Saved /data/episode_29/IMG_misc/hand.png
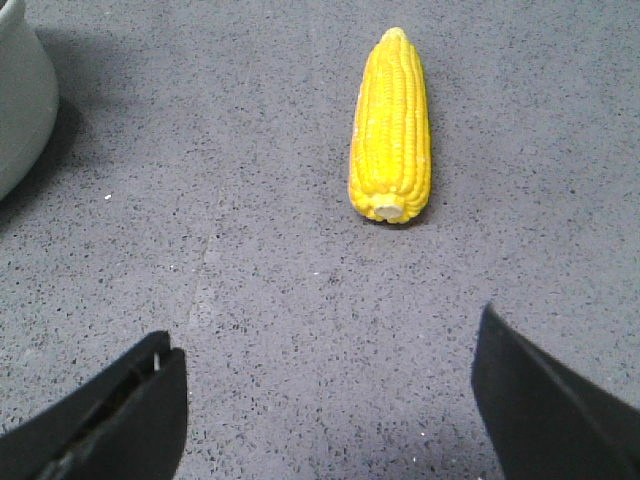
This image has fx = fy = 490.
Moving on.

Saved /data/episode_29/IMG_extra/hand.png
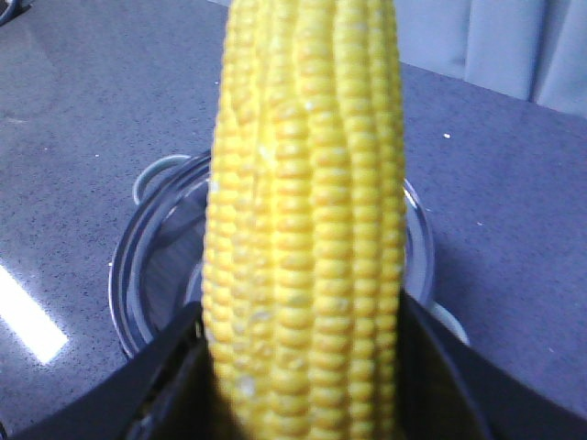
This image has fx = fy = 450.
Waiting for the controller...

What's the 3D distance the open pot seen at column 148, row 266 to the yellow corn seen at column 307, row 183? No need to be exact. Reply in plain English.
Around 294 millimeters.
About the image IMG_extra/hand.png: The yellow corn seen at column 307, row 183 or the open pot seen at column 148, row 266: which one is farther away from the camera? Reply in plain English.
The open pot, I'd say.
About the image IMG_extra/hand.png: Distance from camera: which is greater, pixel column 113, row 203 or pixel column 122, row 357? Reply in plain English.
Farther: pixel column 113, row 203
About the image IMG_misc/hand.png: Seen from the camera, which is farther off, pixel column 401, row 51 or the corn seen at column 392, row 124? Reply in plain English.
I'd go with pixel column 401, row 51.
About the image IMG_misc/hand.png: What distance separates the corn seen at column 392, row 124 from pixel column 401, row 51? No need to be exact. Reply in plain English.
Roughly 84 millimeters.
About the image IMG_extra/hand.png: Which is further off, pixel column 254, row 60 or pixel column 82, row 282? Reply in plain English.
The more distant is pixel column 82, row 282.
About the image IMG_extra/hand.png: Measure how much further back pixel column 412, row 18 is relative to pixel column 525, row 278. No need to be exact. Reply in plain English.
155 millimeters more distance.
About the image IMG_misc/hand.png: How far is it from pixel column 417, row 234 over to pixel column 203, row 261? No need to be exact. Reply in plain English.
138 millimeters or so.
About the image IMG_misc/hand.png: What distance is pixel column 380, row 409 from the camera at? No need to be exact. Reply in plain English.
About 255 millimeters from the camera.
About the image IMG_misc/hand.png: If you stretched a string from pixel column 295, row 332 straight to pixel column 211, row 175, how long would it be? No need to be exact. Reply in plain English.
Best guess: 139 millimeters.
